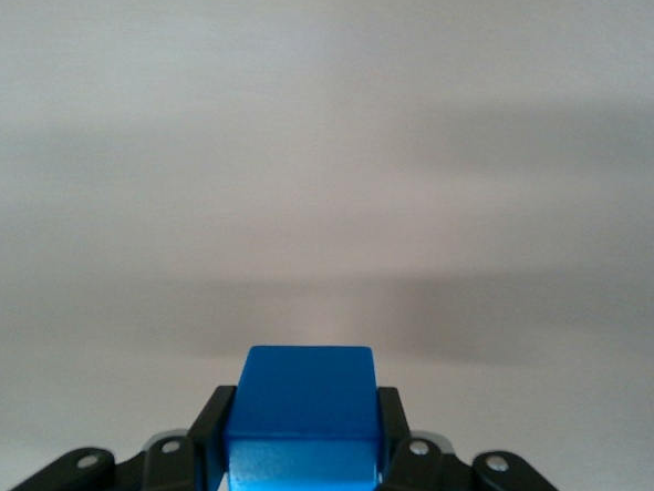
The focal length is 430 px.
> Locate a blue block with one point. Don't guess: give 'n/a' if it isn't shown.
(x=302, y=413)
> Compute the depth of the surface at (x=447, y=300) in camera coordinates. [centimetres] A rough figure will do.
27 centimetres
